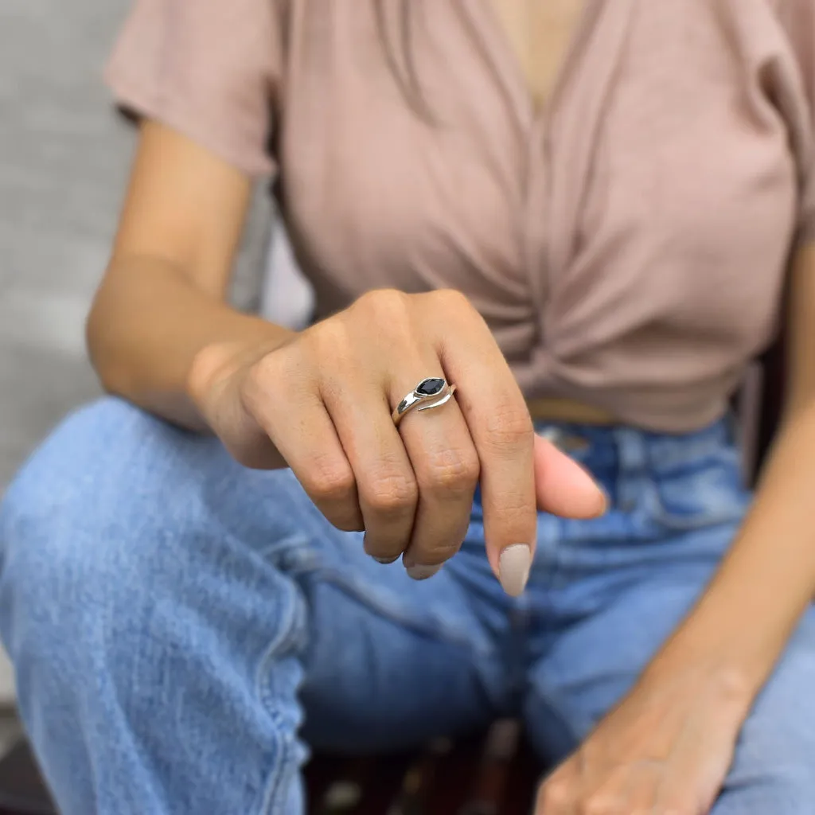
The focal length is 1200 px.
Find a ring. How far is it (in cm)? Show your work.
Pixel: (425, 397)
Edge pixels: (391, 415), (454, 384)
Apparent span = √((454 − 391)² + (415 − 384)²) = 70 px
Real span ≈ 2.0 cm
Depth = focal length × real span ÷ apparent span = 1200 × 2.0 ÷ 70 = 34.3 cm
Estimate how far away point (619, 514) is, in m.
0.508
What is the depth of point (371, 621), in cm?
46.7
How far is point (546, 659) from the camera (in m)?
0.497
